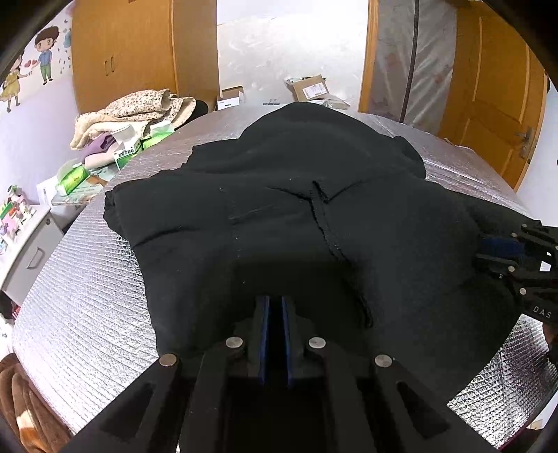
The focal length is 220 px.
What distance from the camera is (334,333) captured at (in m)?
0.110

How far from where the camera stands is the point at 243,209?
14.5 centimetres

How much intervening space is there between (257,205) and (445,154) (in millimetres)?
491

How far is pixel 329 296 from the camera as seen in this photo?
123mm

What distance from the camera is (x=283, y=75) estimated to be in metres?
1.063

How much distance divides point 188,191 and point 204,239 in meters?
0.037

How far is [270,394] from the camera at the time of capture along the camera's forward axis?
87 millimetres

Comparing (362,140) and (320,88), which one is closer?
(362,140)

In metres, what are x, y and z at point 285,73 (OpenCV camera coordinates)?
(0.054, -1.091, 1.050)

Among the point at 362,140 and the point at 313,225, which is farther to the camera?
the point at 362,140

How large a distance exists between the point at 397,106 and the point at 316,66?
761mm

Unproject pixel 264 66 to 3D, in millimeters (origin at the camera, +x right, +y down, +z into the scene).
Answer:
(-76, -1145, 1022)

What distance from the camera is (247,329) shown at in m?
0.086

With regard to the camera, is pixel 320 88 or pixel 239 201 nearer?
pixel 239 201

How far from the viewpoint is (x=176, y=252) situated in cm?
12.6

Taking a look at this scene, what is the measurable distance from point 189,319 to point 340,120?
0.819ft

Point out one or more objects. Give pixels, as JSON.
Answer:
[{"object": "plastic-draped doorway", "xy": [412, 59]}, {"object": "tall wooden wardrobe", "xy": [140, 52]}, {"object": "wooden door", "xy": [495, 104]}, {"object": "white side cabinet", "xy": [24, 244]}]

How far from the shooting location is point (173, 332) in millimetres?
102
